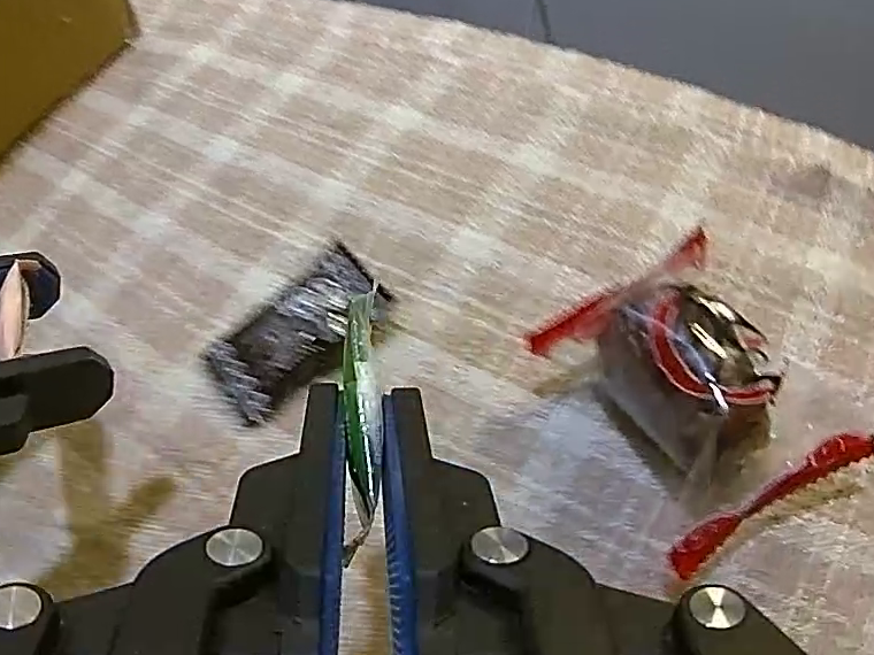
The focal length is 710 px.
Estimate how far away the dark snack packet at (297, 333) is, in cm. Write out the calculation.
Physical span ≈ 4.9 cm
Edges: (225, 394), (370, 274)
Span in the image = √((370 − 225)² + (394 − 274)²) = 188 px
Depth = focal length × physical span / span in the image = 710 × 4.9 / 188 = 18.5 cm
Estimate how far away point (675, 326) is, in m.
0.131
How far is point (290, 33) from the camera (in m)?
0.278
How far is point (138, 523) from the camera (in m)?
0.163
